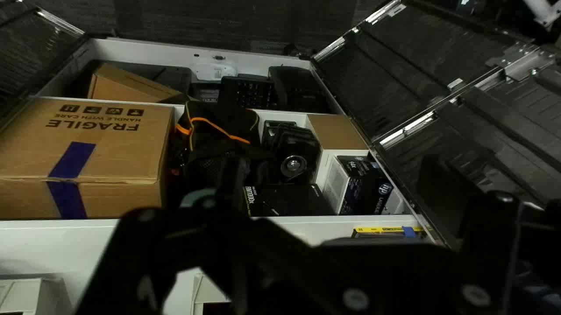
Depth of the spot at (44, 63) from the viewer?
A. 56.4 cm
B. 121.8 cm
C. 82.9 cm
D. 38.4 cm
C
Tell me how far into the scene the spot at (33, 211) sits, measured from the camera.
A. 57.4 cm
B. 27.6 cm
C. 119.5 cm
A
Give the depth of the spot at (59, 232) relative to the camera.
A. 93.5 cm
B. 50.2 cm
B
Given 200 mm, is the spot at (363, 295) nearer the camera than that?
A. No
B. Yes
B
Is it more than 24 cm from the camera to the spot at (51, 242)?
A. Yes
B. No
A
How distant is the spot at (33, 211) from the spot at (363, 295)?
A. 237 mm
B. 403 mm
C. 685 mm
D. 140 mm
C
